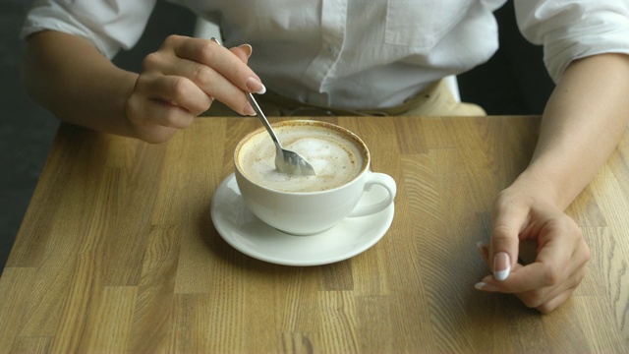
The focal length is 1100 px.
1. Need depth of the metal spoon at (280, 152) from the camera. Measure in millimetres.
929
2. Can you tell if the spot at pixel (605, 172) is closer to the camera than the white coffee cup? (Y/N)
N
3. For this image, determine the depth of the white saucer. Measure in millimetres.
919
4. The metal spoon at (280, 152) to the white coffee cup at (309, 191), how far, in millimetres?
50
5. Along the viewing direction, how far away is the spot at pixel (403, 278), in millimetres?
906
